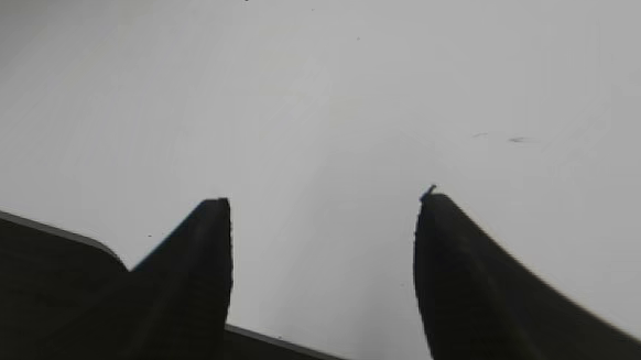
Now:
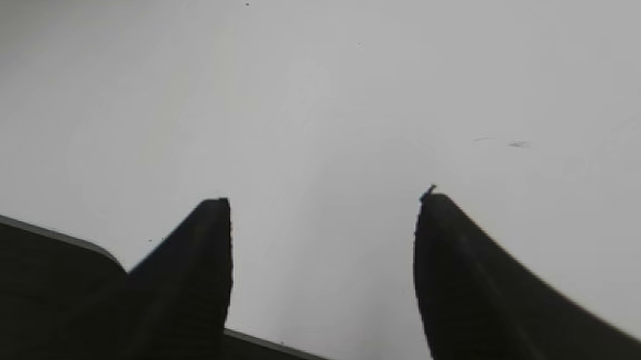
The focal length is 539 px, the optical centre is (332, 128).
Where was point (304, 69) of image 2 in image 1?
[303, 66]
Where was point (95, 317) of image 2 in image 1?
on the gripper
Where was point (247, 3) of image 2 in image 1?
[246, 0]
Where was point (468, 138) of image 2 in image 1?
[467, 134]
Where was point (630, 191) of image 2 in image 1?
[628, 187]
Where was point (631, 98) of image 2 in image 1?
[629, 95]
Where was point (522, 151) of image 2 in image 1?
[520, 148]
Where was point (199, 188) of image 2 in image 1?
[199, 185]
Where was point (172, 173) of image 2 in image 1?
[171, 170]
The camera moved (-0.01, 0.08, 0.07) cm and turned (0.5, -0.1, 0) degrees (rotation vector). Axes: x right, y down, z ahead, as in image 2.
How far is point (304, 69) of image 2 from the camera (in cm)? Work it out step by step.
Match in image 1: (303, 66)
Lens distortion: small
Corrected for the turn = (303, 66) rotated by (-0.5, 0.1, 0) degrees = (304, 71)
Shift in y = 71 - 69 = 2 px, too small to triangulate
Depth by eye ~ 39.7 cm
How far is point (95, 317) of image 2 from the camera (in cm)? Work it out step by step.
Match in image 1: it moves with the camera, so can't triangulate
Depth by eye ~ 7.5 cm
